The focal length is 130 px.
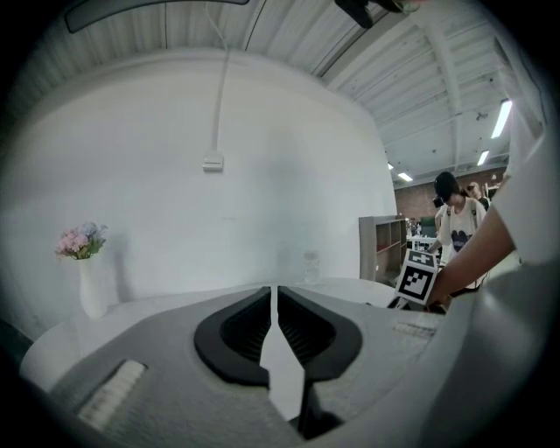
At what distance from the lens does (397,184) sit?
3.332 metres

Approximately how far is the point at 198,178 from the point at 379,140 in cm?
208.7

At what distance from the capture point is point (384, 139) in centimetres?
195.8

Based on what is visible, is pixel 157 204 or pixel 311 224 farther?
pixel 311 224

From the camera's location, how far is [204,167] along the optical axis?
0.511 metres

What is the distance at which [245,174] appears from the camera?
0.617 m

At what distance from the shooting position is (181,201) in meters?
0.497

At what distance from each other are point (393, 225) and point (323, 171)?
99.0cm

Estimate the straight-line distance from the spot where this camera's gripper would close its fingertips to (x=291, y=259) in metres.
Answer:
0.601

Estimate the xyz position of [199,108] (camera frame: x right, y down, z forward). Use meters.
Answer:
(-0.419, -0.618, 0.527)

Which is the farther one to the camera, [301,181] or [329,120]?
[329,120]

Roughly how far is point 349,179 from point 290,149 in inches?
21.18

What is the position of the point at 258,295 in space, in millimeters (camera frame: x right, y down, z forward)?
(-14, 54, 90)

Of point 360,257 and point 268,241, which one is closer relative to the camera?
point 268,241

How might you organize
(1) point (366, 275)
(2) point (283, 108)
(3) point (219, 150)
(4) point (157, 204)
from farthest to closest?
(1) point (366, 275)
(2) point (283, 108)
(3) point (219, 150)
(4) point (157, 204)

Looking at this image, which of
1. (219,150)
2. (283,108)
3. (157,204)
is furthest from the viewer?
(283,108)

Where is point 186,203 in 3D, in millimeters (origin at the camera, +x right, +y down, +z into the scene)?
(-389, -81, 506)

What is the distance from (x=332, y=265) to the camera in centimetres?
80.6

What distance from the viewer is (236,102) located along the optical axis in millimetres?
609

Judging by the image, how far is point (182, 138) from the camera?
49.7cm

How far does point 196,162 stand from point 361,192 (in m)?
1.191

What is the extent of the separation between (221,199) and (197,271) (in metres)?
0.336

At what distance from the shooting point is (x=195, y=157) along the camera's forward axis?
0.525 meters

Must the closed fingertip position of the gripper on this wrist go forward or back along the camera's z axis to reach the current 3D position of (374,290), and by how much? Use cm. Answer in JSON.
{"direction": "forward", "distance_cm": 30.4}

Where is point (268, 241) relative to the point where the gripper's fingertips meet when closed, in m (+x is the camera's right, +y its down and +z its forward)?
(-0.051, 0.044, 0.534)

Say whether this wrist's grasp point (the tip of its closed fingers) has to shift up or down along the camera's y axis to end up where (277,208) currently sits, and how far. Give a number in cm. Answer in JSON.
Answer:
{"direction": "up", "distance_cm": 12.2}

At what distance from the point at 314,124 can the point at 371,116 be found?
4.748 feet
